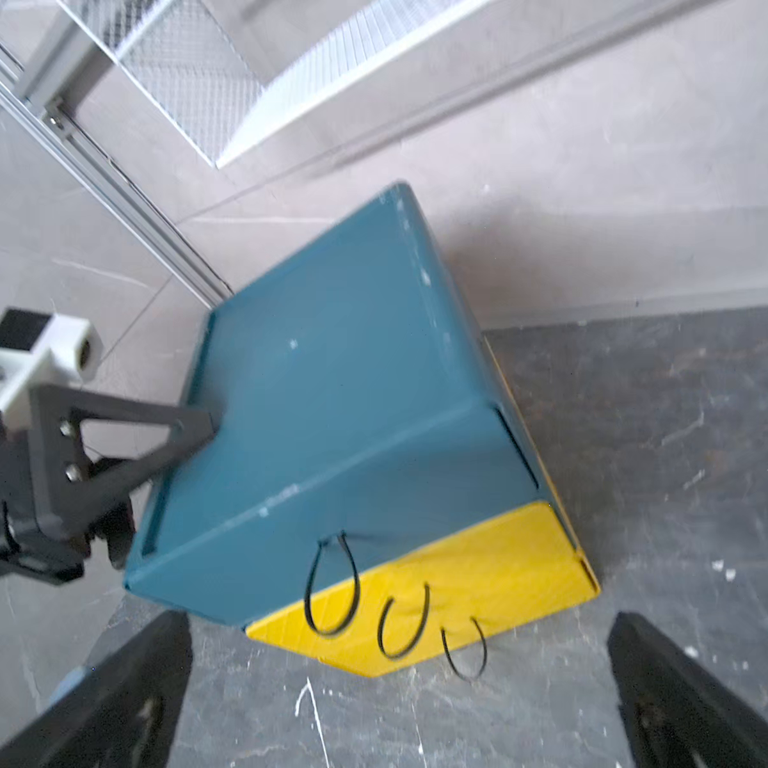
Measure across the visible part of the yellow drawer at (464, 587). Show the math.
Real size ≈ 17.9 cm
Endpoints: (294, 652), (573, 546)
Size in the image = sqrt((573 - 294)^2 + (652 - 546)^2) = 298 px
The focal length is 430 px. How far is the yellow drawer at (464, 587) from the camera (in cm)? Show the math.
Distance = focal length * real size / size in the image = 430 * 17.9 / 298 = 25.8 cm
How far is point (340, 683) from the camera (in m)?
0.348
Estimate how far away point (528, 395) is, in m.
0.421
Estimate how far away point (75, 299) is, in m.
0.576
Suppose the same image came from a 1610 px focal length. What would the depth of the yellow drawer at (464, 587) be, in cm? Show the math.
Distance = focal length * real size / size in the image = 1610 * 17.9 / 298 = 96.7 cm
